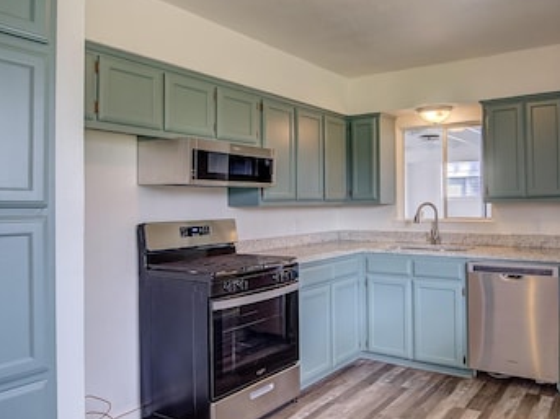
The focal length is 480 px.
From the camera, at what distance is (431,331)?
3.68m

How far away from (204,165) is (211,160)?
0.07 meters

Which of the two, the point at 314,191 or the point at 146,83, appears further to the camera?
the point at 314,191

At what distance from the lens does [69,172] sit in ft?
5.94

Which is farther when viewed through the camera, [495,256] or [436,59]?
[436,59]

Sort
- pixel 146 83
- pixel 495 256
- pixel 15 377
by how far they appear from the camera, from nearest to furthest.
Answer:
pixel 15 377 → pixel 146 83 → pixel 495 256

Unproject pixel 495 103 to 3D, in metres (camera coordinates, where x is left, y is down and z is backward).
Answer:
(-1.78, -0.87, -3.77)

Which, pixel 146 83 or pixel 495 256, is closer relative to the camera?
pixel 146 83

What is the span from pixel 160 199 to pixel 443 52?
251cm

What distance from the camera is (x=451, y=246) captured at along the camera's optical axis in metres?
4.11

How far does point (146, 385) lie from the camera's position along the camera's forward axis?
3.12 m

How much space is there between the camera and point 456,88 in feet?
13.3

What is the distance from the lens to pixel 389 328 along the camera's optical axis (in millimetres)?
3902

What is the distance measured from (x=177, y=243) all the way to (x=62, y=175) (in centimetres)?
149

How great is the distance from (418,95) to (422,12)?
136 cm

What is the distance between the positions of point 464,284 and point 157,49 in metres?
2.68

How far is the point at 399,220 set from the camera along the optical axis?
469cm

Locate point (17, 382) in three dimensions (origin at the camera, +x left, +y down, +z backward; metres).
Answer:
(0.84, 0.56, -1.69)

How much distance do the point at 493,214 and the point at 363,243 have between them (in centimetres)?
120

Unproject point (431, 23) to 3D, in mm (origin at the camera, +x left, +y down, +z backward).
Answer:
(-1047, -1278, -3177)

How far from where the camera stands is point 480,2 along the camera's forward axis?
2.81 metres

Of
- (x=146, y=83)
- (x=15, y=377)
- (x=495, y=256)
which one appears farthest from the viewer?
(x=495, y=256)

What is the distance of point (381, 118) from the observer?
4492 millimetres
